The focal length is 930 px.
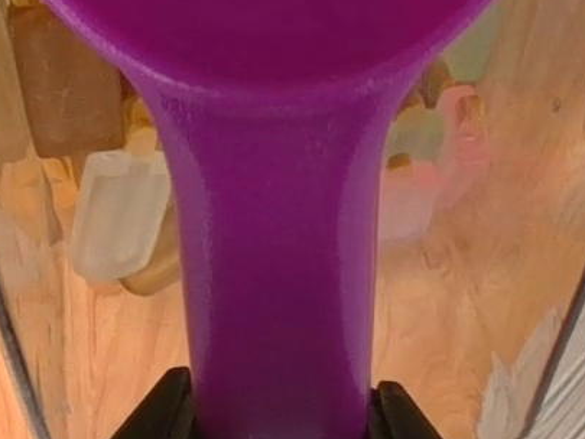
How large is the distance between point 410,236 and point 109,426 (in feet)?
0.32

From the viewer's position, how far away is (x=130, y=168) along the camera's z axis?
17.4 cm

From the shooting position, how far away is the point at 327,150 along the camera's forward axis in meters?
0.10

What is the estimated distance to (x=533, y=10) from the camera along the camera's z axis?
16.8 centimetres

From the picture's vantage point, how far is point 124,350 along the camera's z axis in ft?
0.72

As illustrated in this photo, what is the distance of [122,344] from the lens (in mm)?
216

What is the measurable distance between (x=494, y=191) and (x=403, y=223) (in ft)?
0.07

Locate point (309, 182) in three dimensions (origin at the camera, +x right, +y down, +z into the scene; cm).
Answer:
(0.2, -0.4, 9.9)

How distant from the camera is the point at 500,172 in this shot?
0.20 metres

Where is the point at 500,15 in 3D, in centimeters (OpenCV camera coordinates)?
(3.7, -3.6, 16.8)

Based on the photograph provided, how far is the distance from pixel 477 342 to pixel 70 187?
118 millimetres

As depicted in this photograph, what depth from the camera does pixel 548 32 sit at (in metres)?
0.17

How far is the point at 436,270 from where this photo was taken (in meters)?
0.22

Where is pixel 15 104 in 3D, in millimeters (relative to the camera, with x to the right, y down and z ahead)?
(-47, -19, 160)

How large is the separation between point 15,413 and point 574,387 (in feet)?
0.47

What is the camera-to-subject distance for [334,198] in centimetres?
10.0
